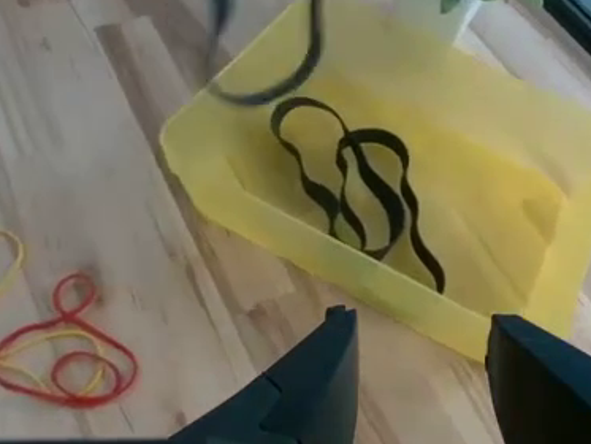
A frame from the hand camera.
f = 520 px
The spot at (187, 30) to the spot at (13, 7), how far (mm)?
approx. 136 mm
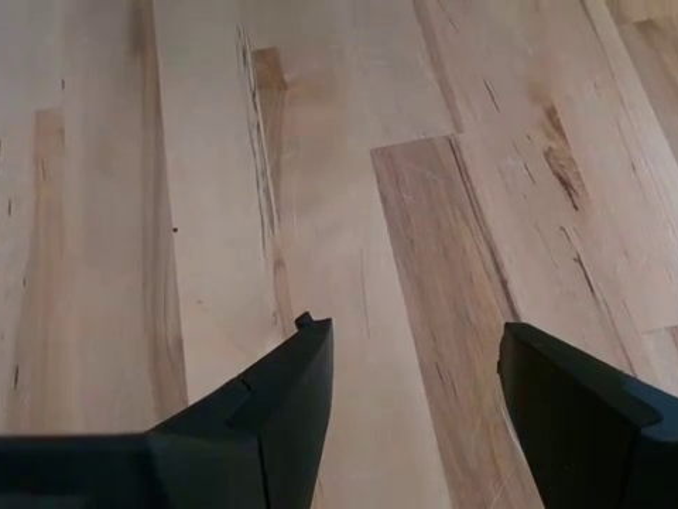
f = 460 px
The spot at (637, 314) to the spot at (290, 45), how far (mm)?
approx. 195 mm
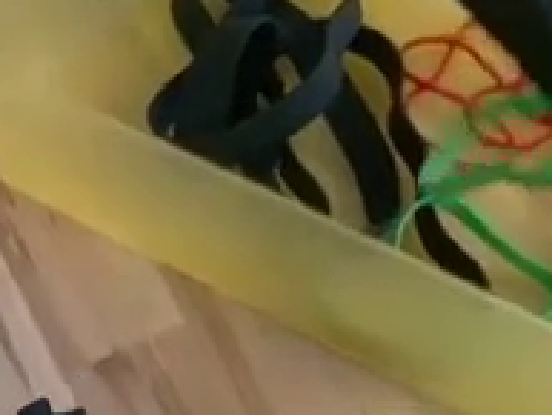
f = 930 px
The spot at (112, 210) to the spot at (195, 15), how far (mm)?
approx. 105 mm
